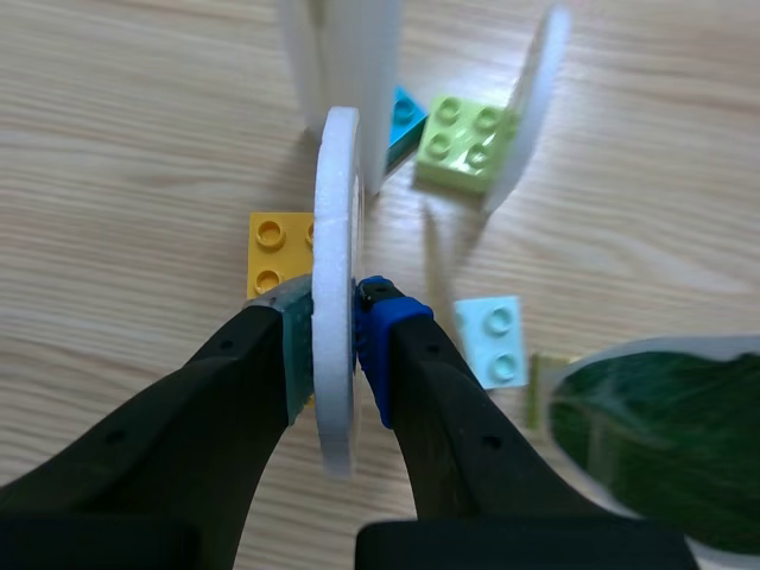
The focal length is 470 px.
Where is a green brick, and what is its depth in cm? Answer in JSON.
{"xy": [468, 135], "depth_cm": 19.5}
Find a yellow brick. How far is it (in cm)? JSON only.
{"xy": [280, 236], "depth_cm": 19.1}
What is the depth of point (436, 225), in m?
0.214
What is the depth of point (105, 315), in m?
0.204
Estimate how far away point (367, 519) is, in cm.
19.6
